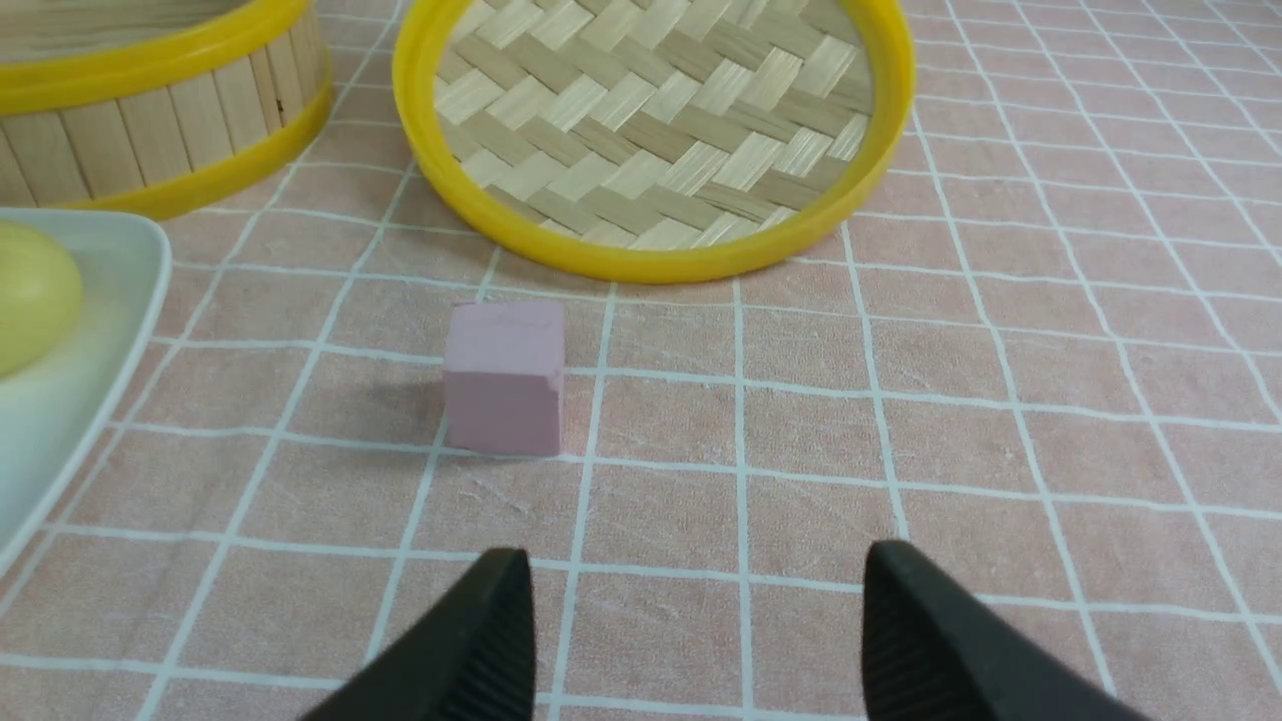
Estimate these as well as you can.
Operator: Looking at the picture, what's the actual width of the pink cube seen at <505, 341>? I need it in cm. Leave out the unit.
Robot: 3.5
